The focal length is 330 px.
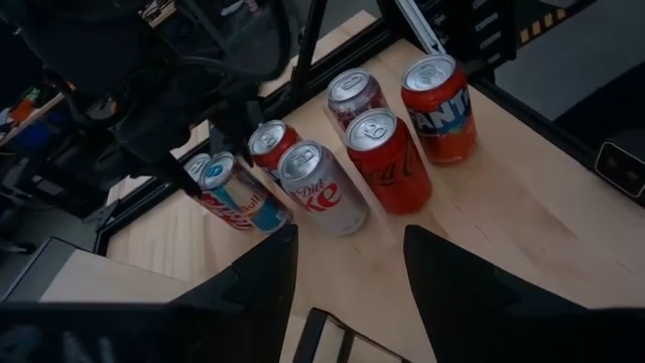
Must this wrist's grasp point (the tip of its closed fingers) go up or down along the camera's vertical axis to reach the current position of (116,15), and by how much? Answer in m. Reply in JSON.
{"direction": "up", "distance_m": 0.136}

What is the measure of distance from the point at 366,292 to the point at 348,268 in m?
0.038

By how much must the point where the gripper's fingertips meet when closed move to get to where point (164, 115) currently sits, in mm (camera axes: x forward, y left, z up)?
(174, 150, 79)

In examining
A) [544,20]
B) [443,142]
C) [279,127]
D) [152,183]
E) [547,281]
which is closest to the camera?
[547,281]

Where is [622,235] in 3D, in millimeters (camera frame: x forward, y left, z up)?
(280, -258, -44)

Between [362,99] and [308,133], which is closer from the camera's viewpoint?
[362,99]

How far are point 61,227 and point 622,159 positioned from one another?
12.018 feet

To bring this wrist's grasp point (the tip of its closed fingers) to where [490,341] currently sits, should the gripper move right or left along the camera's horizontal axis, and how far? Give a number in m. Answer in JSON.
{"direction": "right", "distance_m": 0.022}

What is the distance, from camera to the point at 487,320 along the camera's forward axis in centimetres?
6.3

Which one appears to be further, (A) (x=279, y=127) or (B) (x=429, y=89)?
(A) (x=279, y=127)

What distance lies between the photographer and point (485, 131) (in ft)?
1.325

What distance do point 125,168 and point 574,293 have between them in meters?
0.429

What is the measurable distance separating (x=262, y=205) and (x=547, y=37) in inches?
67.93

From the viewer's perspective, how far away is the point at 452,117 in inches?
13.18

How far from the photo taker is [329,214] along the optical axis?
368mm

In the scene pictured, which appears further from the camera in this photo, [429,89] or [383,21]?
[383,21]

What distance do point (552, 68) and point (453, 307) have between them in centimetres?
172.7

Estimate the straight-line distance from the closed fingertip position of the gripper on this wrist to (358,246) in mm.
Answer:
293

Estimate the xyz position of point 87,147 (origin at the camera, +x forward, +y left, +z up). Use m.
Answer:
(2.434, 1.790, 0.277)

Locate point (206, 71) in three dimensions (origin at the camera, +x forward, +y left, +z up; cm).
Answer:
(31.2, 11.4, 10.9)

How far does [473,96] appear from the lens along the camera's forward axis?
1.456 feet

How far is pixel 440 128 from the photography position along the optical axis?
13.62 inches

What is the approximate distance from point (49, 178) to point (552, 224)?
123.03 inches

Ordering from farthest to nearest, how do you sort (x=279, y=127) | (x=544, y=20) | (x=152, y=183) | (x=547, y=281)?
(x=544, y=20), (x=152, y=183), (x=279, y=127), (x=547, y=281)

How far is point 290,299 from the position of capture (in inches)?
3.63

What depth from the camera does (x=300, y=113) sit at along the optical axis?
2.014 feet

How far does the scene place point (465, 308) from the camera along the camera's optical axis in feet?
0.230
